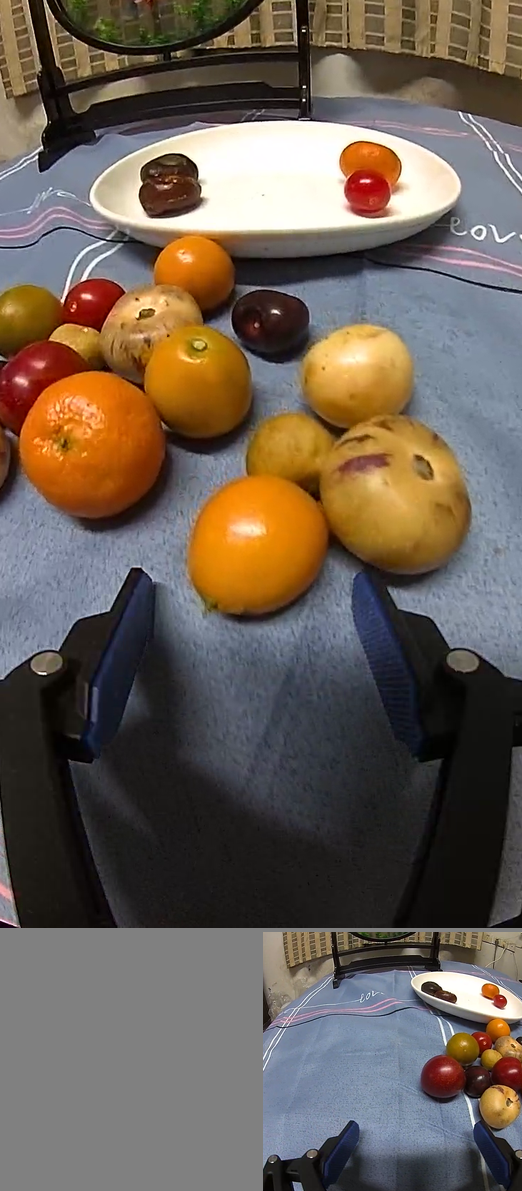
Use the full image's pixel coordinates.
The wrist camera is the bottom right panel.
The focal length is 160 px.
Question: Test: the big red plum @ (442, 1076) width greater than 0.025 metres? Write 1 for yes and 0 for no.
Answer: 1

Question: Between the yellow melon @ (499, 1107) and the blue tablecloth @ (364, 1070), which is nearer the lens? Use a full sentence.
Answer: The nearer to the camera, of the blue tablecloth @ (364, 1070) and the yellow melon @ (499, 1107), is the yellow melon.

